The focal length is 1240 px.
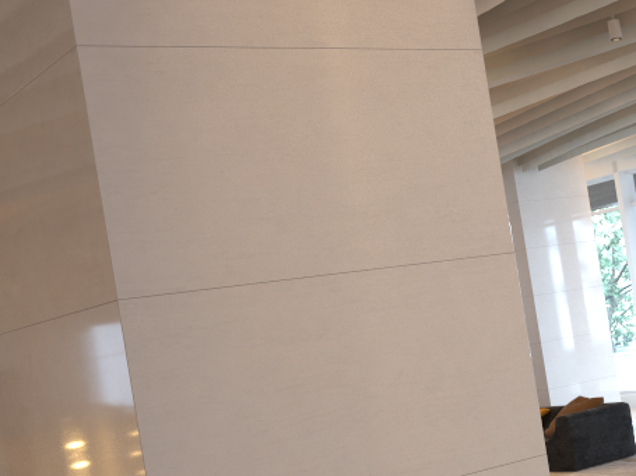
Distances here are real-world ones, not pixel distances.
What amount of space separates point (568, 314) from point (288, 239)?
1333cm

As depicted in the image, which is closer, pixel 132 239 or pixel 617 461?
pixel 132 239

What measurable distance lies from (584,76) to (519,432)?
709cm

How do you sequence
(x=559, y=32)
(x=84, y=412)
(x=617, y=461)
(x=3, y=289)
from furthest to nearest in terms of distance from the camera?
1. (x=617, y=461)
2. (x=559, y=32)
3. (x=3, y=289)
4. (x=84, y=412)

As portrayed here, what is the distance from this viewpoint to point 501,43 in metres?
8.49

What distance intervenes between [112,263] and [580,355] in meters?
13.8

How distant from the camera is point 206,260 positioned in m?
3.25

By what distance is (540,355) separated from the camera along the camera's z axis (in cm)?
1597

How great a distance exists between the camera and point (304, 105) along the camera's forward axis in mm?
3458

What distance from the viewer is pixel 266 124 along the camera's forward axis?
11.1ft

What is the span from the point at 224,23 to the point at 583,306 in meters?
13.6

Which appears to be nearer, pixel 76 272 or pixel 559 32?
pixel 76 272

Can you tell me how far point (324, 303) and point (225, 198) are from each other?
39 cm

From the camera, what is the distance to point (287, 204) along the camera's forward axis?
3.39 m

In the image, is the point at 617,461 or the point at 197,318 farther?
the point at 617,461

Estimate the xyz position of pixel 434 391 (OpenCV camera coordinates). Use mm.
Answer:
(328, 439, 3524)

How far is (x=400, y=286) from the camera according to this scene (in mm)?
3523

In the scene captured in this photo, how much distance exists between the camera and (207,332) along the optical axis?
3217mm

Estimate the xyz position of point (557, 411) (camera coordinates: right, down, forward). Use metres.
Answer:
(2.60, 1.89, 13.32)

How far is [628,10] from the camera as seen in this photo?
8.67 metres

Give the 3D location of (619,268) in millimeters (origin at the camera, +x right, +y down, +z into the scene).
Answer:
(4522, 444, 18288)

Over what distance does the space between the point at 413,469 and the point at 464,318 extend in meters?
0.48

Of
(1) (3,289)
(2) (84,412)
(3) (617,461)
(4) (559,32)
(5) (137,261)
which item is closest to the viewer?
(5) (137,261)
